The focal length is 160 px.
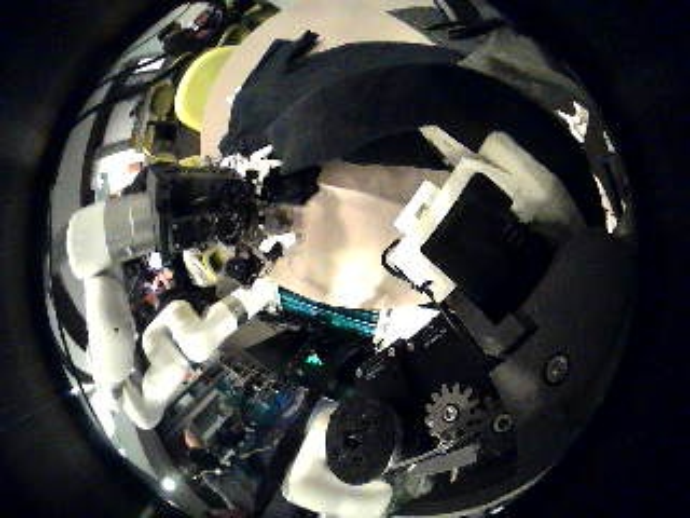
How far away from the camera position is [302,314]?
0.507 metres

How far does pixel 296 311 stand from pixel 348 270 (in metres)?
0.301

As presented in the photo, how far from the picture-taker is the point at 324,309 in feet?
1.517

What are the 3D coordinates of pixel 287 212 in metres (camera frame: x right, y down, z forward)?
(-0.108, -0.088, 0.325)

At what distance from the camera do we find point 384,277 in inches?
11.45

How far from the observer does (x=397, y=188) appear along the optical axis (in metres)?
0.233

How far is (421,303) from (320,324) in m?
0.309

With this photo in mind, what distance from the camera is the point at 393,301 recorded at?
300mm

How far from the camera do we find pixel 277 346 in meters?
0.448

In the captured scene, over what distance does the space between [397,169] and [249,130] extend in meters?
0.315

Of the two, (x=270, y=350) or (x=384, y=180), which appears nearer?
(x=384, y=180)

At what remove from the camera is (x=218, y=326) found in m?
0.326

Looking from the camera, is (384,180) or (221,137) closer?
(384,180)

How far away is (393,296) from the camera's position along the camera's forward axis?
0.975 ft

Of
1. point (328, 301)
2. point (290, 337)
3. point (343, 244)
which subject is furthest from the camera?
point (290, 337)

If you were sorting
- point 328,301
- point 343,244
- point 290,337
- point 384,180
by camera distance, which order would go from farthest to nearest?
point 290,337, point 328,301, point 343,244, point 384,180

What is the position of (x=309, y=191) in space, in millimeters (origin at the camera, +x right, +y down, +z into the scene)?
(-53, -112, 273)

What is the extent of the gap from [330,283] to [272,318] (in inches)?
13.13

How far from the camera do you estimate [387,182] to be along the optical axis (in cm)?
23.6

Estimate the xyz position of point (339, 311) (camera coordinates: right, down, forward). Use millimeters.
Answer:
(-1, 160, 444)

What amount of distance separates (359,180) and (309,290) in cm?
26.0

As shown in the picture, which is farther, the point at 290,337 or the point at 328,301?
the point at 290,337

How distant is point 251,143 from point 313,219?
0.222 m
